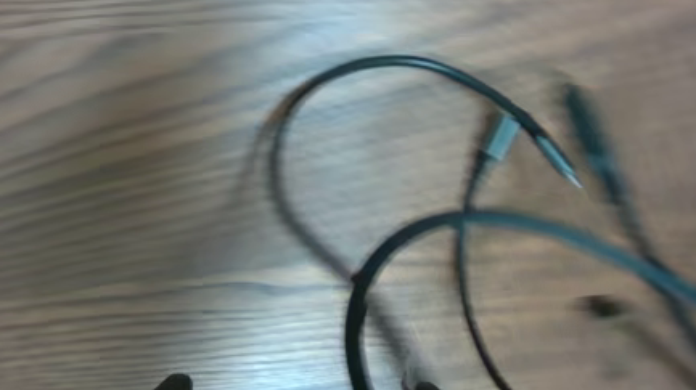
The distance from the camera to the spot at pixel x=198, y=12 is 24 cm.
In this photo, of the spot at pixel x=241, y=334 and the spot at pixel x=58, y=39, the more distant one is the spot at pixel x=241, y=334.
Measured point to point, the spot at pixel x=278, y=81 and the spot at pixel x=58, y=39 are 10 cm apart.
